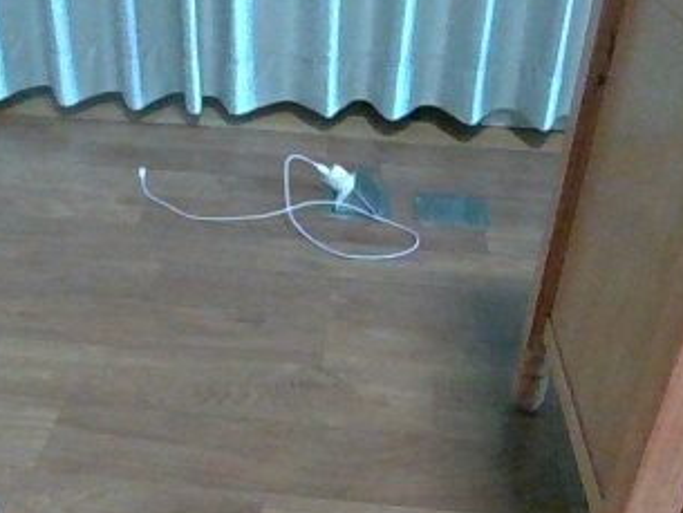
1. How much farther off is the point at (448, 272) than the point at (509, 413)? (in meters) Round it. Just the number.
0.3
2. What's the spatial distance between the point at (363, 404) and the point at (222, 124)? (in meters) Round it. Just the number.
1.0
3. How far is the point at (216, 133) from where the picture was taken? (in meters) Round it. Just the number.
1.8
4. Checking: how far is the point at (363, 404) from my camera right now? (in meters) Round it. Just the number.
1.0
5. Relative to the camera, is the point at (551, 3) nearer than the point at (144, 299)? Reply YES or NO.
NO.
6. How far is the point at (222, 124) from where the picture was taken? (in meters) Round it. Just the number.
1.9
